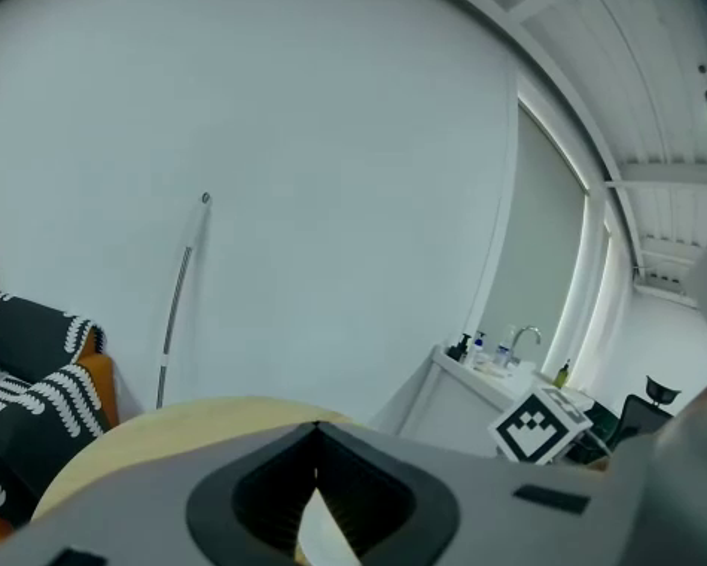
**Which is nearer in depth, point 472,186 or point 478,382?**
Point 478,382, it seems.

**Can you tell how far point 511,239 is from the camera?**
Roughly 1195 millimetres from the viewpoint.

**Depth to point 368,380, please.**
Somewhere near 870 millimetres.

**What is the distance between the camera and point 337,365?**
I'd say 810 millimetres.

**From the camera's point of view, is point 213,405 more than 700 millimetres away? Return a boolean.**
False

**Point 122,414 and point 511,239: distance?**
Just about 2090 millimetres.

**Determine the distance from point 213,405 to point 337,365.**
approx 527 millimetres

